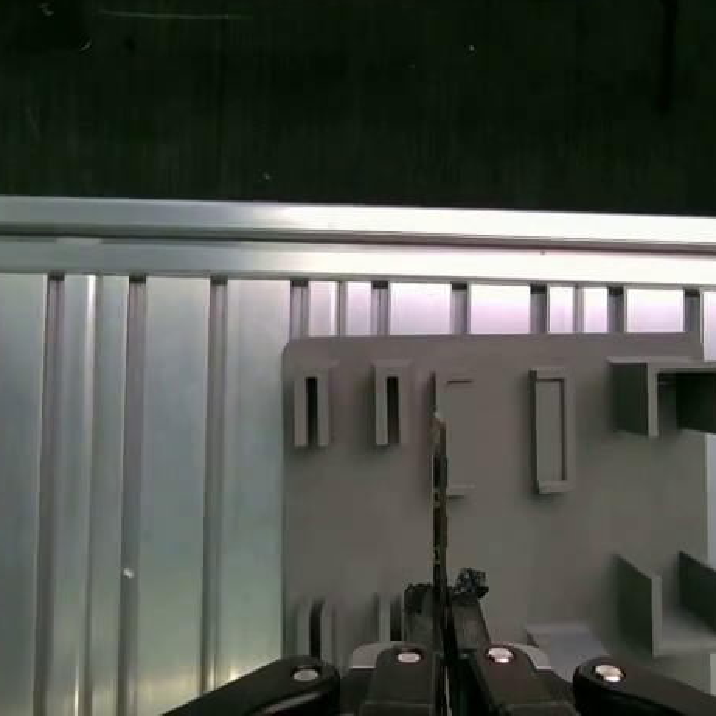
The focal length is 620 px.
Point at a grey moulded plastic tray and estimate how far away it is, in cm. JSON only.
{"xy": [576, 444], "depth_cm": 29.9}
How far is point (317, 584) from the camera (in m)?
0.293
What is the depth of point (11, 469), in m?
0.293
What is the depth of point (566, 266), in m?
0.308
